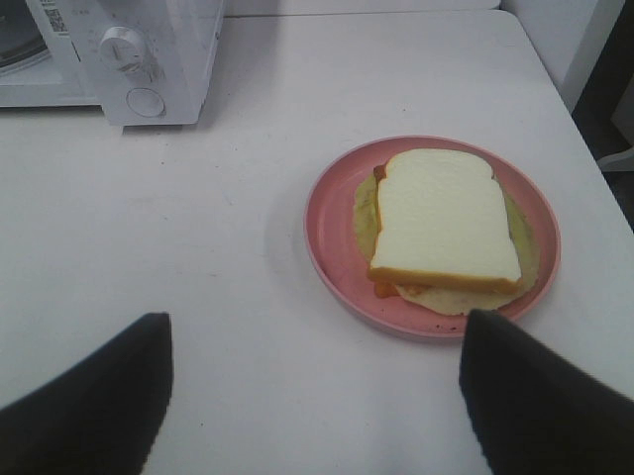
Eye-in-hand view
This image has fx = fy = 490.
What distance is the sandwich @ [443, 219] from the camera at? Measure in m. About 0.385 m from the camera.
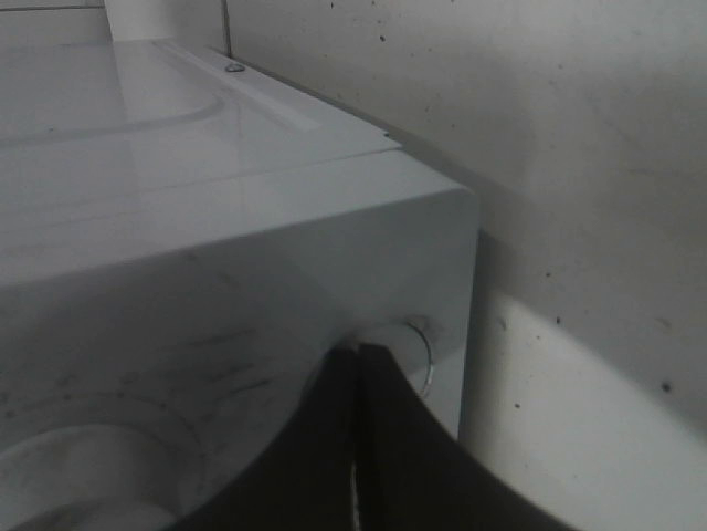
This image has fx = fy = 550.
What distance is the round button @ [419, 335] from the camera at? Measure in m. About 0.130 m from the camera.
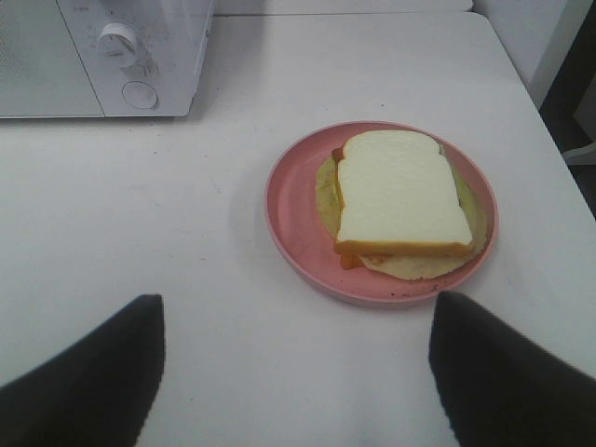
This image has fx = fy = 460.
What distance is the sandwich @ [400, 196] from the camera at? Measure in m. About 0.396 m from the camera.
